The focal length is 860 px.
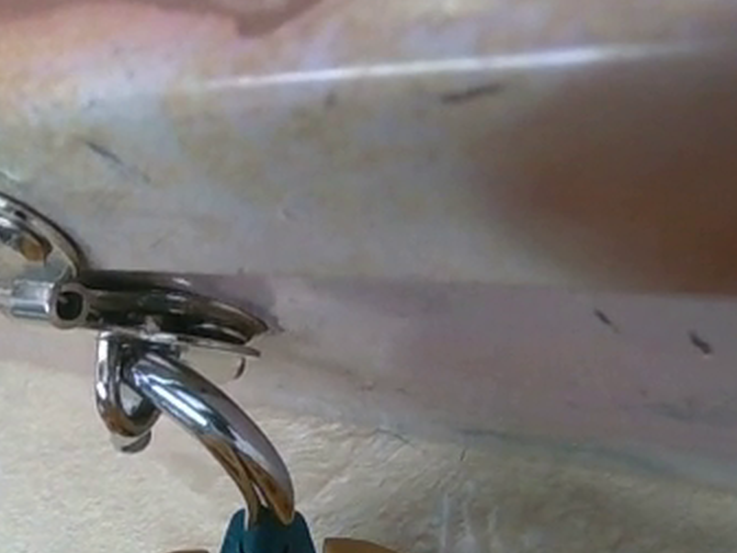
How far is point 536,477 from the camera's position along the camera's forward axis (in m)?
0.11

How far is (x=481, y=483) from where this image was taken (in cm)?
11.1

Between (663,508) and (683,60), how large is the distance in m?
0.08

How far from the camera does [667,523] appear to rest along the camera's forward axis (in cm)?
10.0

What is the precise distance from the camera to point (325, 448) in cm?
12.2

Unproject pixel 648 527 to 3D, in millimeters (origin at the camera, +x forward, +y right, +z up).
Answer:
(101, 32, -29)

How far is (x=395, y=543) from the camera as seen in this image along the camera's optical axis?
112mm

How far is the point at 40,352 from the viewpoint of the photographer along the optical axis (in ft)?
0.50

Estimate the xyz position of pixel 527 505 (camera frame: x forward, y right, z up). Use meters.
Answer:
(0.108, 0.019, -0.028)

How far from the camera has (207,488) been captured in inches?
5.00

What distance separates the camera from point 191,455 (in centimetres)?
13.1

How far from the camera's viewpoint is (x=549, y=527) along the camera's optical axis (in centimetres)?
10.6

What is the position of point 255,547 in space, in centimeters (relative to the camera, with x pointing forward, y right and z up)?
(7.9, -1.1, -2.5)
